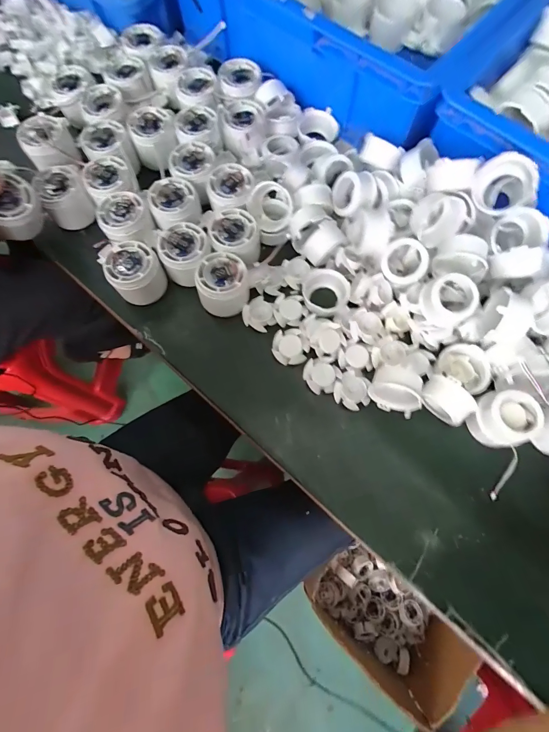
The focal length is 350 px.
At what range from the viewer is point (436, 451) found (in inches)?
16.28

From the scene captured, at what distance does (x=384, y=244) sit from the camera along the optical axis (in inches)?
15.28

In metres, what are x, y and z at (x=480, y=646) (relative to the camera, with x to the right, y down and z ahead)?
(0.189, 0.257, 0.322)

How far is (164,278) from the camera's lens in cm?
41.6

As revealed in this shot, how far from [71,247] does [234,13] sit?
1.229 feet

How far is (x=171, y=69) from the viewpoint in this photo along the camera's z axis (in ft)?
1.532

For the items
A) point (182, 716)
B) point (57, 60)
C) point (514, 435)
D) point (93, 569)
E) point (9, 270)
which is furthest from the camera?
point (9, 270)

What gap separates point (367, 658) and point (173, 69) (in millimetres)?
1208

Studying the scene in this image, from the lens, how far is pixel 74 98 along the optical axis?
45.0 cm

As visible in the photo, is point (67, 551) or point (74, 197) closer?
point (67, 551)

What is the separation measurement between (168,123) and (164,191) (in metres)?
0.106

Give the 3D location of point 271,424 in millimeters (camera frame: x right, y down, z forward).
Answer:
(-3, 73, 437)

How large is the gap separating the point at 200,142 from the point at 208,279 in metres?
0.192

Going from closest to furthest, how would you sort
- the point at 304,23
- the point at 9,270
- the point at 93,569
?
the point at 93,569 < the point at 304,23 < the point at 9,270

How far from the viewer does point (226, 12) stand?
469mm

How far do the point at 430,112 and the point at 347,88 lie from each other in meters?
0.111

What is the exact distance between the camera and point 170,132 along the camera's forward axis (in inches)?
17.50

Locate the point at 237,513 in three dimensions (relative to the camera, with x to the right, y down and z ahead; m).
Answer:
(-0.059, 0.235, 0.558)

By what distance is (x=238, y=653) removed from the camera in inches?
38.09

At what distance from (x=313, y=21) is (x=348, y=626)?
1.123 m

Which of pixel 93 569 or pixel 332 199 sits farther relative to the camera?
pixel 332 199

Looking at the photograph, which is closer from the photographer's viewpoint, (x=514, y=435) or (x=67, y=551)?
(x=67, y=551)

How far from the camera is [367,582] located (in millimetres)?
874
